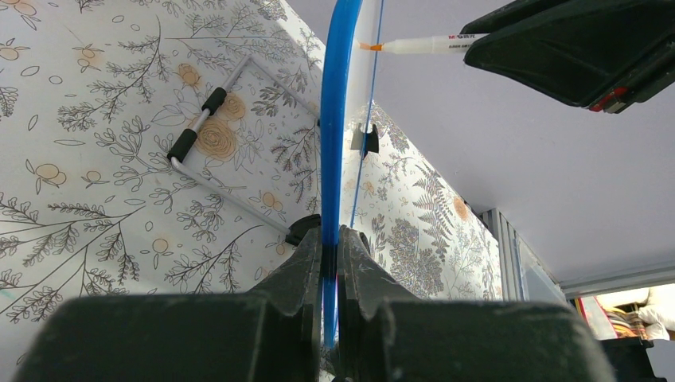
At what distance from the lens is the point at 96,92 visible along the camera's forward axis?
0.215 meters

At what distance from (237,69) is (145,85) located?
0.297 feet

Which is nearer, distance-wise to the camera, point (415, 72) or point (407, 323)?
point (407, 323)

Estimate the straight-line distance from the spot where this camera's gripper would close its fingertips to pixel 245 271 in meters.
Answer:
0.117

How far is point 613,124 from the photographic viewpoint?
511mm

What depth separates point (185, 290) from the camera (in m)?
0.208

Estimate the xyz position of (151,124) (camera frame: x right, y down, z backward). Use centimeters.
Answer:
(-12.9, -4.8, -23.3)

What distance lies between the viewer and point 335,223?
0.110 m

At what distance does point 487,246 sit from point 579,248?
288 mm

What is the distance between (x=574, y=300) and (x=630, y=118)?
46.5 cm

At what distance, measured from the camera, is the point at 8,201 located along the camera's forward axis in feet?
0.545

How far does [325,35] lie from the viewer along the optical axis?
17.20 inches

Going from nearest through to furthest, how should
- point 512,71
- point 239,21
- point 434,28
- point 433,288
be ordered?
point 512,71 → point 239,21 → point 433,288 → point 434,28

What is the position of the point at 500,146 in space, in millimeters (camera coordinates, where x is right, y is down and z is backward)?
(269, -81, -569)

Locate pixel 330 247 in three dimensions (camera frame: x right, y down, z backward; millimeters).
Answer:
(-3, 18, -118)

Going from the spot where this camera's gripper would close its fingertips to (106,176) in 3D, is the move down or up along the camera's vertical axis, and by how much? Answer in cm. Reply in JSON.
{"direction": "up", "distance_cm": 3.0}

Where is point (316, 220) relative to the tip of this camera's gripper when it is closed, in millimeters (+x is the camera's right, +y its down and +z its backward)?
(-17, 4, -142)

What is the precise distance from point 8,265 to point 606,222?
821mm

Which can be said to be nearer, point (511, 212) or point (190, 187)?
point (190, 187)

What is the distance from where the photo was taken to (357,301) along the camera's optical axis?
0.236ft

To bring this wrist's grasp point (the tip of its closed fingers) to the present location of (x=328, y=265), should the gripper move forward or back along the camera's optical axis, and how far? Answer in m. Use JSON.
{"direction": "back", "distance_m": 0.029}

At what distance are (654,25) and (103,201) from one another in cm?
30.3

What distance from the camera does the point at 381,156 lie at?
43.7 centimetres

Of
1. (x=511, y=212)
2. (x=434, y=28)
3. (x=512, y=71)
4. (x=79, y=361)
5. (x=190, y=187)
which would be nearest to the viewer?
(x=79, y=361)

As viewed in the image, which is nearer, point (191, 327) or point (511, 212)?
point (191, 327)

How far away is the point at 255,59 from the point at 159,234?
0.202 meters

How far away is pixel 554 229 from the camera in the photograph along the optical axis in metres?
0.680
